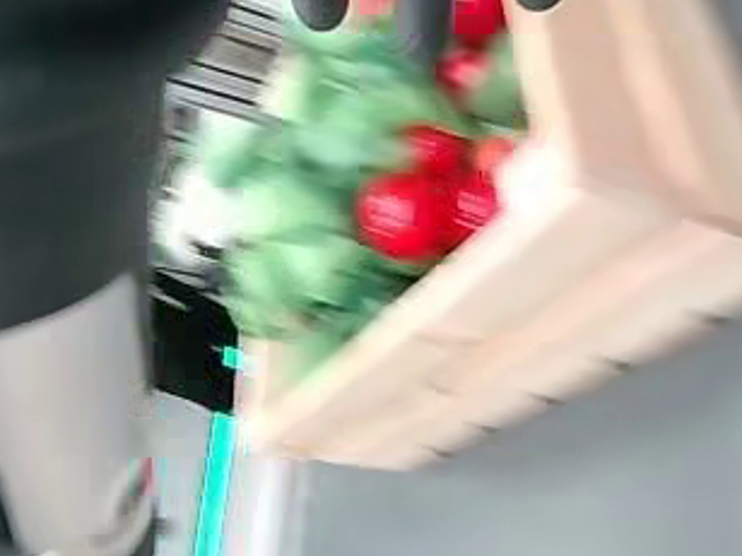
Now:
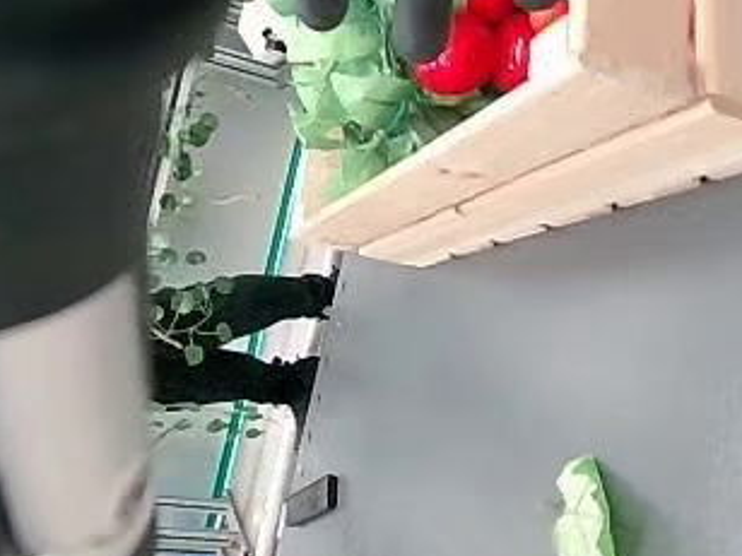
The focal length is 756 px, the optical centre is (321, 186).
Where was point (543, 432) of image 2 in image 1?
out of view
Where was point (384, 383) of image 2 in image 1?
out of view
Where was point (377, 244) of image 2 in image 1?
[348, 442]
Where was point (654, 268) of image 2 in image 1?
[673, 427]
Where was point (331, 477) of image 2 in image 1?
out of view
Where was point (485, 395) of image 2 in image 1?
out of view
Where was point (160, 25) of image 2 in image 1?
on the gripper
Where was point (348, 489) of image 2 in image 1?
out of view
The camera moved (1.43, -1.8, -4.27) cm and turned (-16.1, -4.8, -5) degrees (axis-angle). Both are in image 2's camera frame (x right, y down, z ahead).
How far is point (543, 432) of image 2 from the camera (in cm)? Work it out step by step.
Match in image 1: out of view, so can't triangulate
Estimated depth: about 50.4 cm
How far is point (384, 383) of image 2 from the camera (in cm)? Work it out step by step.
Match in image 1: out of view, so can't triangulate
Estimated depth: about 83.9 cm
